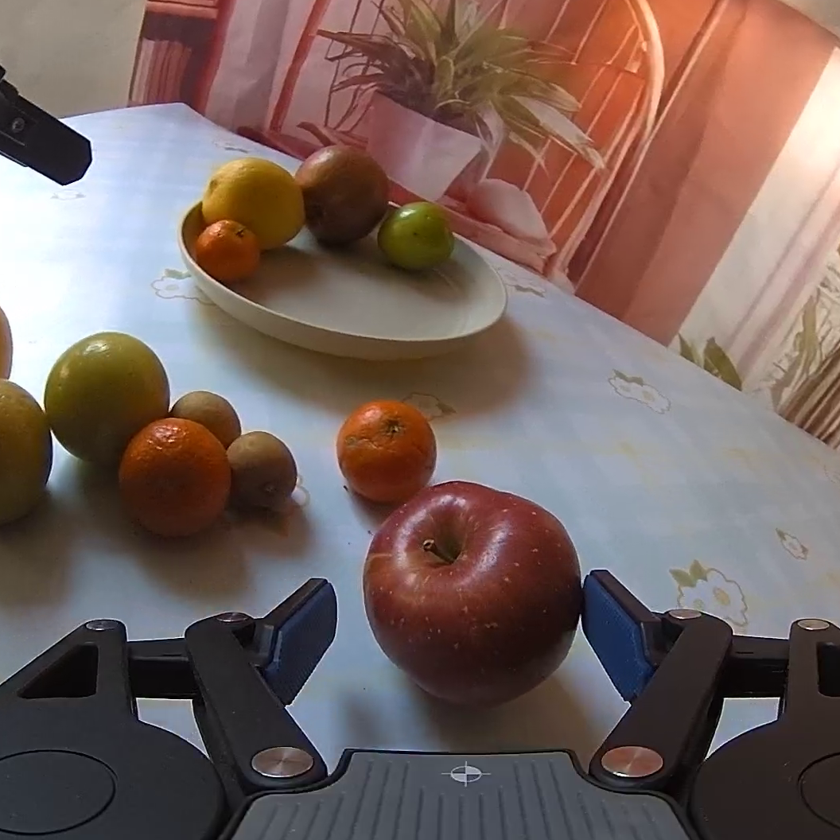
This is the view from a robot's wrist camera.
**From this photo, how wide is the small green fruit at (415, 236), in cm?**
4.7

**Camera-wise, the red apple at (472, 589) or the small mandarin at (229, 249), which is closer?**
red apple

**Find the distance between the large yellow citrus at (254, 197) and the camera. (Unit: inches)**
12.1

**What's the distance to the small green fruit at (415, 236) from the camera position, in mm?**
367

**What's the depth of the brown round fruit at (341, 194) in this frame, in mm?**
350

